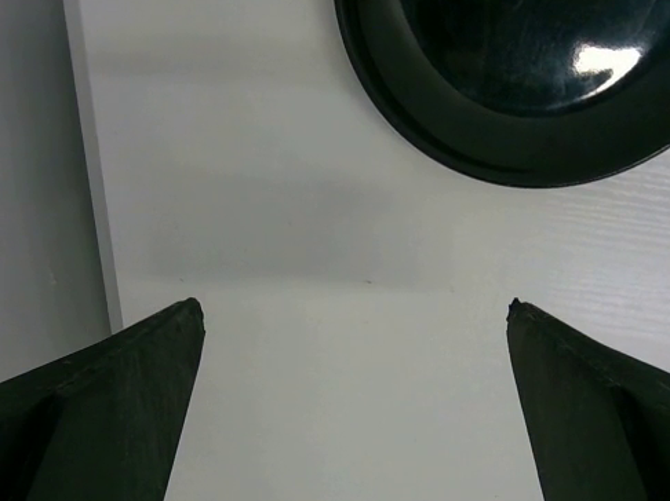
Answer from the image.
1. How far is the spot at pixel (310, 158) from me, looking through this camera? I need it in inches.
9.2 inches
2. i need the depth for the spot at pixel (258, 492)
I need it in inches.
12.6 inches
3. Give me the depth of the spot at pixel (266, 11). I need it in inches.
8.4 inches
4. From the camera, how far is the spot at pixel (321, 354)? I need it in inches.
10.7 inches
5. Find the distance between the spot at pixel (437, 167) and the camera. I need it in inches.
8.8 inches
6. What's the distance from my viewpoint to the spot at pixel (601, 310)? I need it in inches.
9.2 inches
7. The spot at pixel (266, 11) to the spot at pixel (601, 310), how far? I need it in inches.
7.5 inches
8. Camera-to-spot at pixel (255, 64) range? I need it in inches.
8.7 inches
